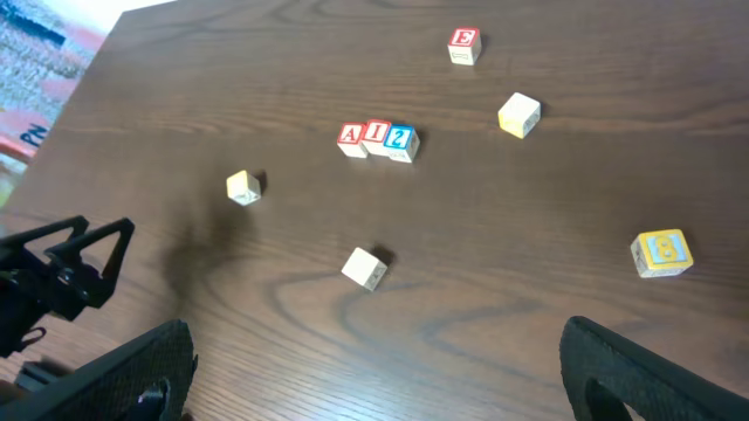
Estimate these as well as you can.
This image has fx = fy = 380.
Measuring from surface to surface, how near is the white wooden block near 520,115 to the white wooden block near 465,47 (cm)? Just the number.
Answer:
8.9
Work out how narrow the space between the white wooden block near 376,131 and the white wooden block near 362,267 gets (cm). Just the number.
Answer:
12.4
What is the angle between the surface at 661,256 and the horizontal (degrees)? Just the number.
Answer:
5
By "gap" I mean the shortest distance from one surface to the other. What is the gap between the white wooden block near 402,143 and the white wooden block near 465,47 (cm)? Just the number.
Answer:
11.5
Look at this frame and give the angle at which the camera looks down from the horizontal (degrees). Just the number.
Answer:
59
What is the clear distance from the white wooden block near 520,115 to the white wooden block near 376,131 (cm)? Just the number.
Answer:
12.1
